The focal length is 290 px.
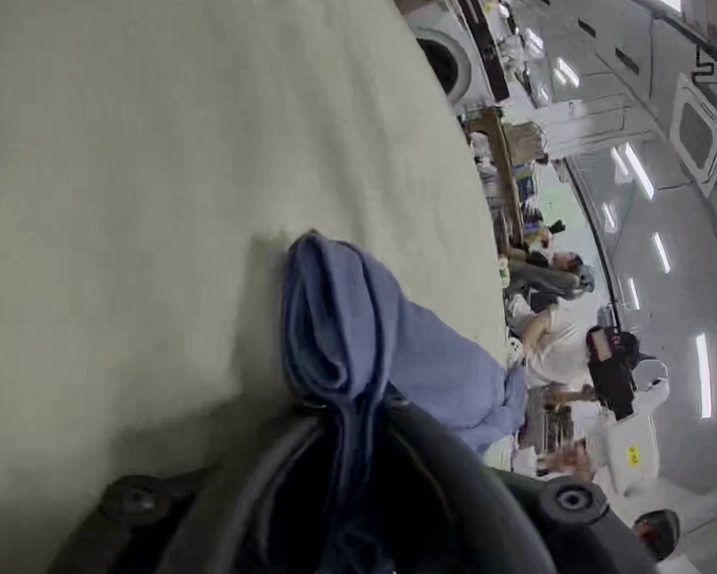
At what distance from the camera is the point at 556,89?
527.8cm

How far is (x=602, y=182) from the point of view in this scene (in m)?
5.78

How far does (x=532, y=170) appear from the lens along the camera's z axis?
5.425ft

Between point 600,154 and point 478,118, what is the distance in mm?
7625

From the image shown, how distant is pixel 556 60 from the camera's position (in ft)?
16.31

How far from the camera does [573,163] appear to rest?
6291 millimetres

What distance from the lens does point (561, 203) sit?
15.207ft

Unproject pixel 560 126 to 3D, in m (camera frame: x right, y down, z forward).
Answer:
(4.493, -3.350, 4.776)

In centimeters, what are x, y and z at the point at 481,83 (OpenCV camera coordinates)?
(57.1, -90.6, 103.9)

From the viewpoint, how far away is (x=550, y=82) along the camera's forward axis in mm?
5379

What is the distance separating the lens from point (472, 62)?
0.95 m

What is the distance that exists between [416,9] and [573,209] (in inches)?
213.99

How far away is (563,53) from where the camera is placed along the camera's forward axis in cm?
472.2

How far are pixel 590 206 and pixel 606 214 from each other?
517 mm

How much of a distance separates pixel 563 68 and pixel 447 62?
7718 millimetres

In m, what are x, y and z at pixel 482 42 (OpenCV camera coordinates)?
(0.529, -0.992, 0.853)

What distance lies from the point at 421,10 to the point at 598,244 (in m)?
7.84
